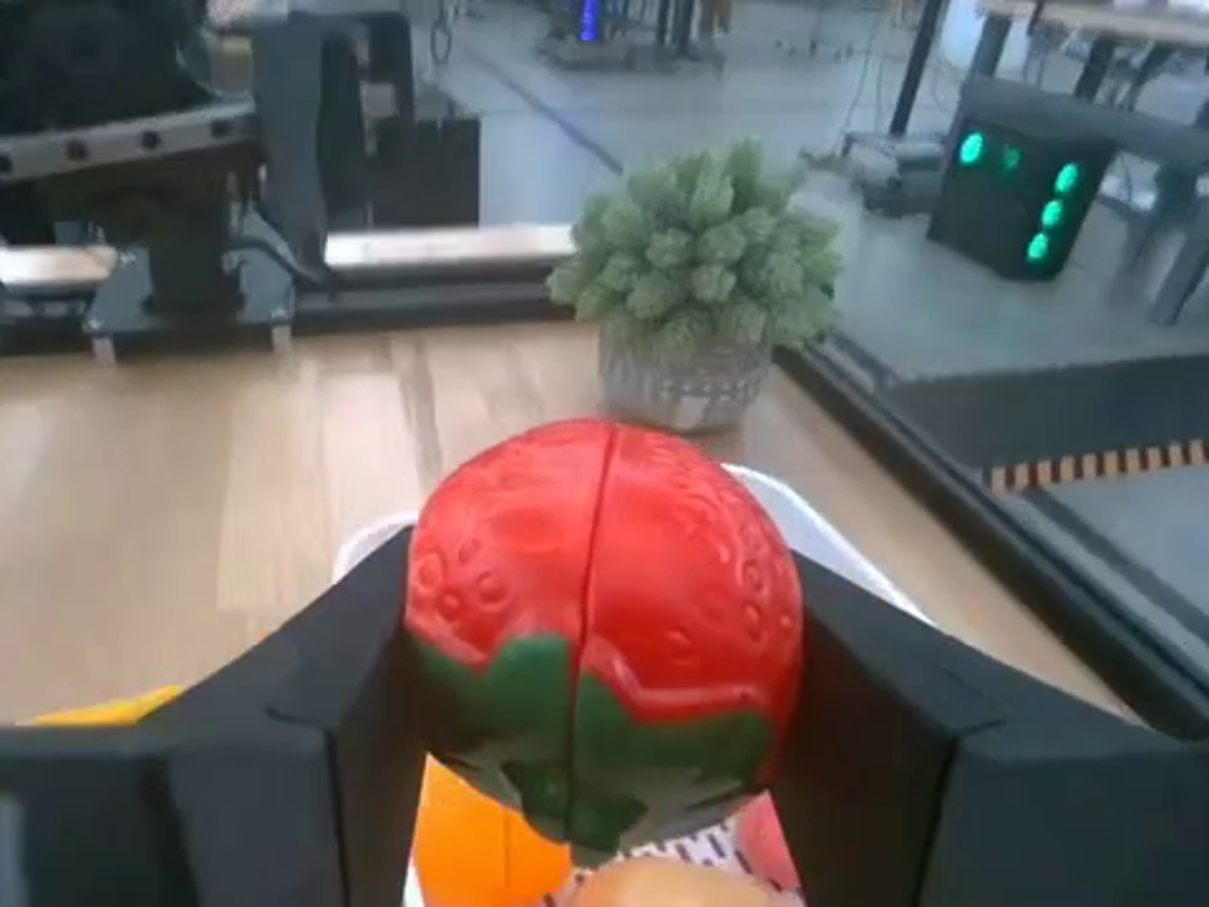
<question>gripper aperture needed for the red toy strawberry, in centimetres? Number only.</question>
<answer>3.8</answer>
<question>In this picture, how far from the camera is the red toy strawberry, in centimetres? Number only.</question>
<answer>7.1</answer>
